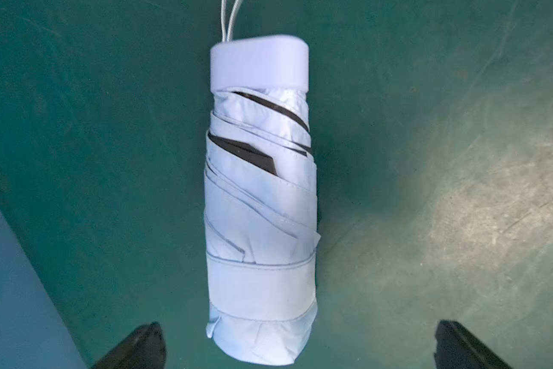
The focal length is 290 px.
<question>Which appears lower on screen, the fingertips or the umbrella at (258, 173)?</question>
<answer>the fingertips</answer>
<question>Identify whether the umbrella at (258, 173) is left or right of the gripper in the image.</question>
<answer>left</answer>
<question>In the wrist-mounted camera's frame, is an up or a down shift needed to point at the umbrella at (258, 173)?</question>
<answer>up</answer>
